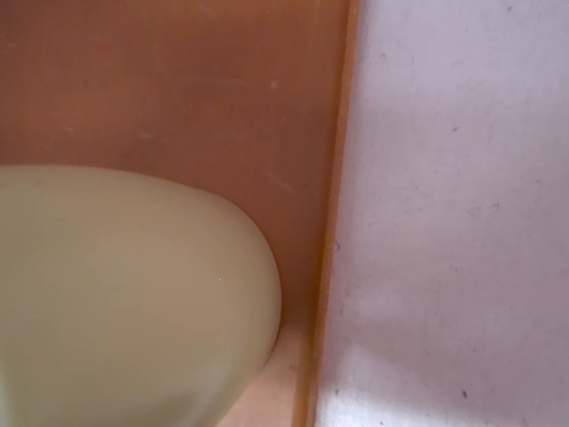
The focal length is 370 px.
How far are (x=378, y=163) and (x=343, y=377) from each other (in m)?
0.073

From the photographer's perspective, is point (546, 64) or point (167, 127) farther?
point (167, 127)

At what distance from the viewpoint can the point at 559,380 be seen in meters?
0.120

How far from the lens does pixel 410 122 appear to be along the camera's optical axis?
134 mm

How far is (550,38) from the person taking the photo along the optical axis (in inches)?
5.02

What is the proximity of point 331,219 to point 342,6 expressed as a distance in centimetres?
7.0

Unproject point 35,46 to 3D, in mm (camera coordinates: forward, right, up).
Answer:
(165, -114, 71)

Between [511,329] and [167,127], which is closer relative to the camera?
[511,329]

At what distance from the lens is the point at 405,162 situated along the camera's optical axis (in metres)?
0.133

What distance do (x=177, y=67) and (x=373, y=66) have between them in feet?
0.247

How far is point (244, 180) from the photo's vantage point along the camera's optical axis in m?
0.141

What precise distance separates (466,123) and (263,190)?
71 millimetres

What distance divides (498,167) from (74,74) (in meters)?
0.170

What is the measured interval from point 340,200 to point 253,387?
73mm

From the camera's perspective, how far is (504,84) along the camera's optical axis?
0.423 ft

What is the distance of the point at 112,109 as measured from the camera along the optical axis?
6.08 inches

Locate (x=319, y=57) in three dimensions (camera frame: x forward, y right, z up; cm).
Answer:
(13.8, 1.1, 5.2)

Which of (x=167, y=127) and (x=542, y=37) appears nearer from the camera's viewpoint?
(x=542, y=37)

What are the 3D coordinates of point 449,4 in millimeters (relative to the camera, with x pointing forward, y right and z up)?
(134, 54, 64)

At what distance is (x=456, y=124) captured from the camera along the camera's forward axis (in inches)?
5.15

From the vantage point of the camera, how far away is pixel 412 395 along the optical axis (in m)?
0.128
